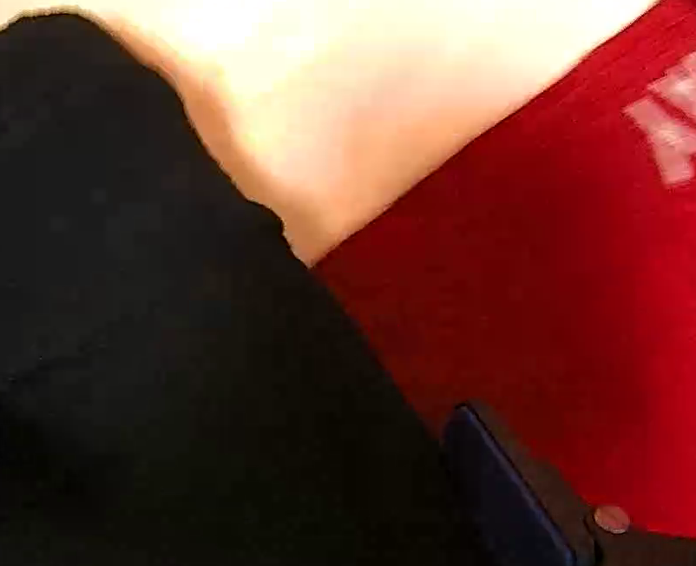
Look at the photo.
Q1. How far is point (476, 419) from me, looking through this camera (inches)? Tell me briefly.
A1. Roughly 4.3 inches.

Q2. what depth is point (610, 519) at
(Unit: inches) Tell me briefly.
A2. Roughly 3.0 inches from the viewpoint.

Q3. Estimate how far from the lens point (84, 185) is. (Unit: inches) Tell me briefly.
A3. 4.8 inches, roughly.

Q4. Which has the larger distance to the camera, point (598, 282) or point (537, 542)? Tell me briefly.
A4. Point (598, 282), it's more distant.

